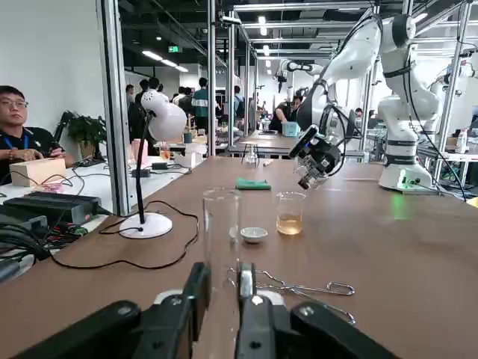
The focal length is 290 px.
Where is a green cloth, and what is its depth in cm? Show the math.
Pixel: (243, 183)
Edge pixels: (236, 183), (270, 185)
Size in the image = sqrt((270 - 236)^2 + (185 - 183)^2) = 34 px
Physical size ≈ 14.3 cm
Depth = focal length * physical size / size in the image = 290 * 14.3 / 34 = 122.0 cm
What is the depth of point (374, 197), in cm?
111.9
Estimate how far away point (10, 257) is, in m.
0.605
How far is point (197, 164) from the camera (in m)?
1.777
